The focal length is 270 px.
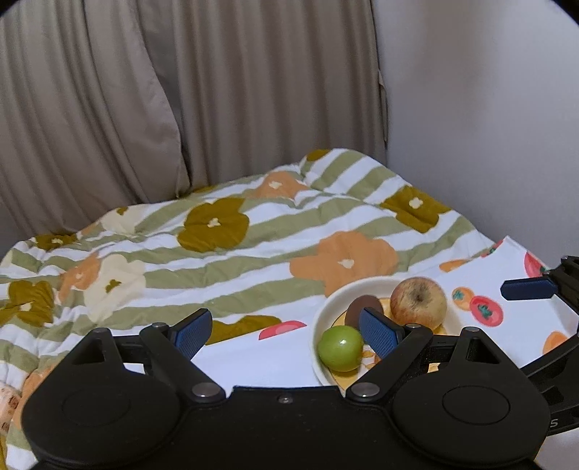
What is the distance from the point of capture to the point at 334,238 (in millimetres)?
766

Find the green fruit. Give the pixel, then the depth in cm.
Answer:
[340,348], 26.7 cm

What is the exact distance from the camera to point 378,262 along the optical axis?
2.210 feet

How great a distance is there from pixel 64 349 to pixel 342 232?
909mm

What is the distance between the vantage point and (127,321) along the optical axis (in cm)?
62.6

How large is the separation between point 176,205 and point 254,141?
0.48 m

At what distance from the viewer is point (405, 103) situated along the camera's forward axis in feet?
3.41

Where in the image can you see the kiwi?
[354, 313]

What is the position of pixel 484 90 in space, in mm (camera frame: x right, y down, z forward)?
(690, -559, 616)

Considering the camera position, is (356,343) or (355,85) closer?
(356,343)

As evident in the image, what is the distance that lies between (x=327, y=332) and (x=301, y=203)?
70.5cm

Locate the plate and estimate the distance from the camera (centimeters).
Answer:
(320, 318), 32.4 centimeters

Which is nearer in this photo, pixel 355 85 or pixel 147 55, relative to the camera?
pixel 147 55

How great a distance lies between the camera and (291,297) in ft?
2.06

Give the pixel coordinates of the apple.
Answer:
(419,303)

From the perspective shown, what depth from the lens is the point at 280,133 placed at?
3.965 ft

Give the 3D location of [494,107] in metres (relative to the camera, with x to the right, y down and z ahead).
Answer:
(0.714, -0.492, 0.612)

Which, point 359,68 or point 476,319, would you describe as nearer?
point 476,319

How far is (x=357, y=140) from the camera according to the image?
1337mm

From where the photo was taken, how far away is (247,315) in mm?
617

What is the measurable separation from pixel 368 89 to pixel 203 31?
0.83 meters
